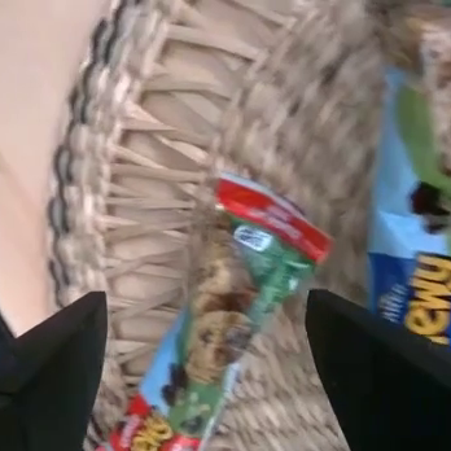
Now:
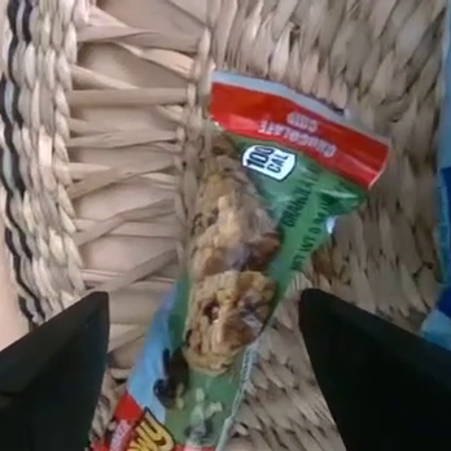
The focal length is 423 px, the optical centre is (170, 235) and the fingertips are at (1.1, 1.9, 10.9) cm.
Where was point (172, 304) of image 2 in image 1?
[178, 331]
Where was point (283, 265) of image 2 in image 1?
[259, 309]
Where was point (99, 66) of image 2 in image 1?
[136, 148]
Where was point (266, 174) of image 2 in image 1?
[250, 247]
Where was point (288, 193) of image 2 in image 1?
[265, 262]
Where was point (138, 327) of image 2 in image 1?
[148, 344]
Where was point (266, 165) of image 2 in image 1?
[251, 240]
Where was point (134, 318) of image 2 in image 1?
[146, 337]
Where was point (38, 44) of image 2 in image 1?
[91, 127]
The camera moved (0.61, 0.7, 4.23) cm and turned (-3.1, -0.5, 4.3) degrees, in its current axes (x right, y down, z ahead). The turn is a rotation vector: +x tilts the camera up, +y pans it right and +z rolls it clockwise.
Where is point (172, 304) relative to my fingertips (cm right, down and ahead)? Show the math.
Same point in image 1: (178, 331)
Lens distortion: small
With the camera's turn undone = (178, 331) rotated by (3.1, 0.5, -4.3) degrees = (188, 306)
Disparity in x = 188 − 172 = 16 px
Pixels from centre = 188 − 170 = 18 px
Depth = (focal length × move right − pixels from centre × move ahead) / disparity = (423 × 0.61 − 18 × 4.23) / 16 = (258.03 − 76.14) / 16 = 181.89 / 16 = 11.4 cm
Right of the camera = (x − centre x) × depth / focal length = (172 − 170) × 11.4 / 423 = 0.1 cm
Down from the camera = (y − centre y) × depth / focal length = (304 − 235) × 11.4 / 423 = 1.9 cm
Offset = (right, down, depth) − fingertips = (0.1, 1.9, 11.4) − (1.1, 1.9, 10.9) = (-1.0, 0.0, 0.5) cm
Between the fingers? yes
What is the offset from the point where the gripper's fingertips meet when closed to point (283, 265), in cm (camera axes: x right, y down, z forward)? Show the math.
Same point in image 1: (259, 309)
Lens distortion: small
With the camera's turn undone = (259, 309) rotated by (3.1, 0.5, -4.3) degrees = (267, 279)
Disparity in x = 267 − 283 = -16 px
Pixels from centre = 267 − 170 = 97 px
Depth = (focal length × move right − pixels from centre × move ahead) / disparity = (423 × 0.61 − 97 × 4.23) / (-16) = (258.03 − 410.31) / (-16) = -152.28 / (-16) = 9.5 cm
Right of the camera = (x − centre x) × depth / focal length = (283 − 170) × 9.5 / 423 = 2.5 cm
Down from the camera = (y − centre y) × depth / focal length = (265 − 235) × 9.5 / 423 = 0.7 cm
Offset = (right, down, depth) − fingertips = (2.5, 0.7, 9.5) − (1.1, 1.9, 10.9) = (1.4, -1.2, -1.4) cm
Between the fingers? maybe
